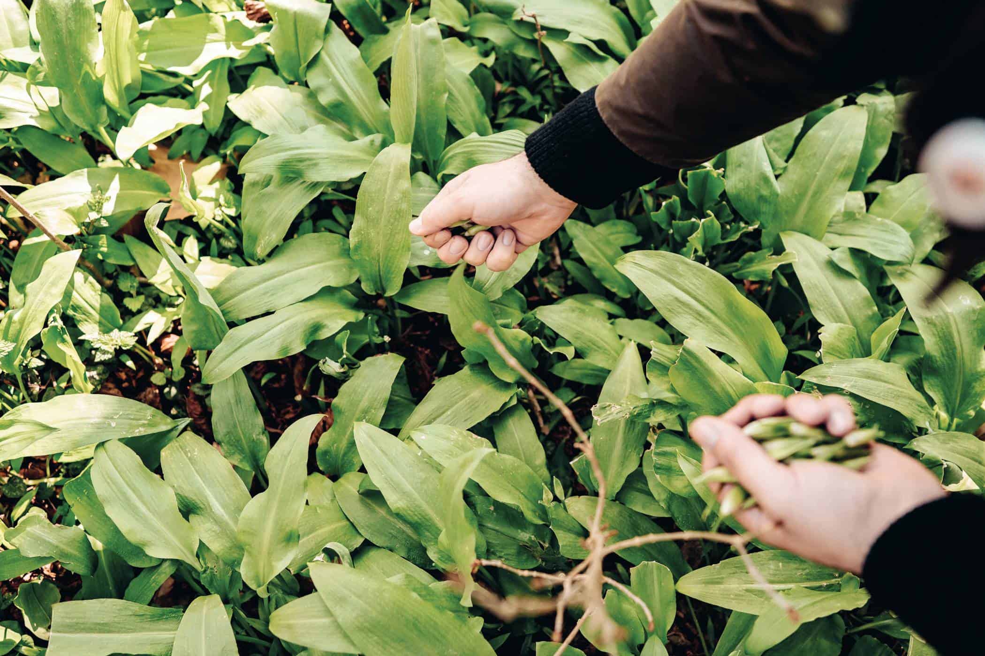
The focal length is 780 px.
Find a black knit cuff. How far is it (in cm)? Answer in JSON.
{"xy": [587, 155], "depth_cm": 56.9}
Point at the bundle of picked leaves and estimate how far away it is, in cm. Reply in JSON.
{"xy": [792, 449], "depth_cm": 39.2}
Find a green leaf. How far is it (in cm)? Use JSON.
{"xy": [276, 509], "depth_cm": 54.8}
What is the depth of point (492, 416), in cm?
65.4
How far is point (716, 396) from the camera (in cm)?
56.4
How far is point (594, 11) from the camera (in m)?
0.76
